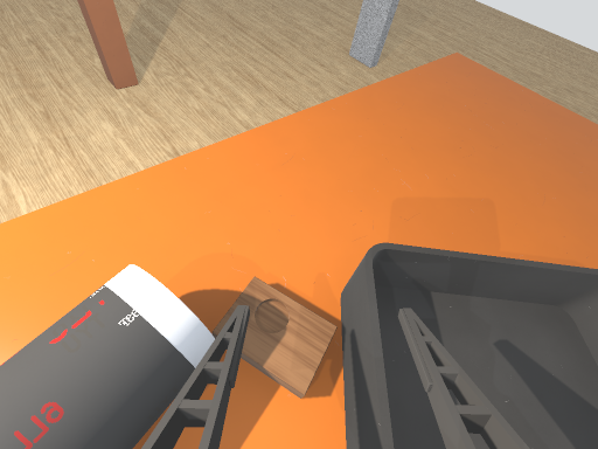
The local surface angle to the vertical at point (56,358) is 81 deg.
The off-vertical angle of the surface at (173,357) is 38 deg.
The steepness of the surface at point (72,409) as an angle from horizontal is 26 deg.
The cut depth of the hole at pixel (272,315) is 0.4 cm.
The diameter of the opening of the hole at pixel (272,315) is 2.2 cm.
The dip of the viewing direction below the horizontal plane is 53 deg.
